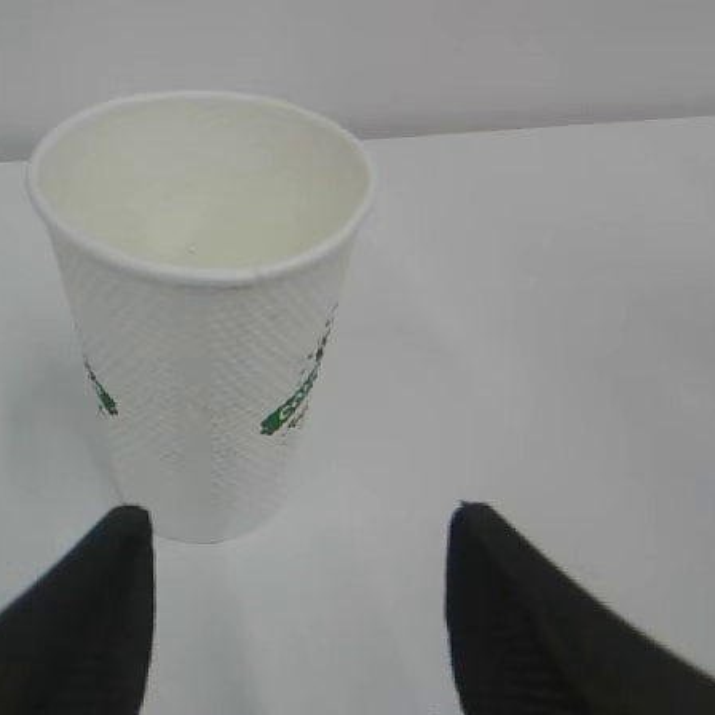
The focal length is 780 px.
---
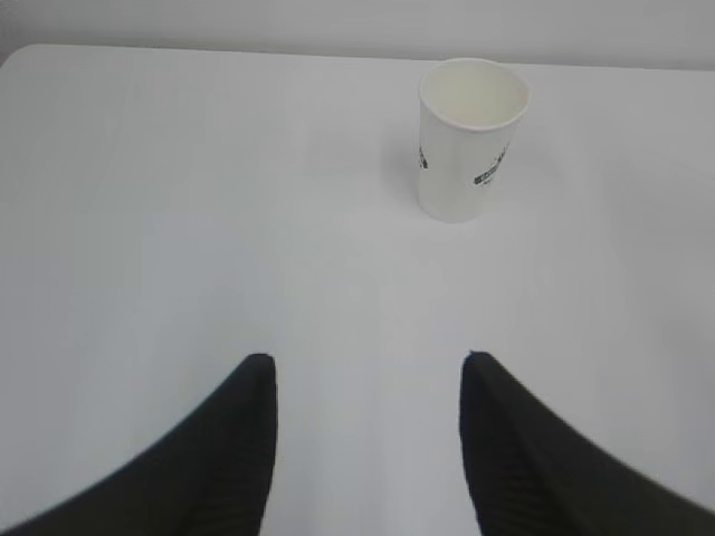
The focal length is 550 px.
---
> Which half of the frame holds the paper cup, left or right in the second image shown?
right
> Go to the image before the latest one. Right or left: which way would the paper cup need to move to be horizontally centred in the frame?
right
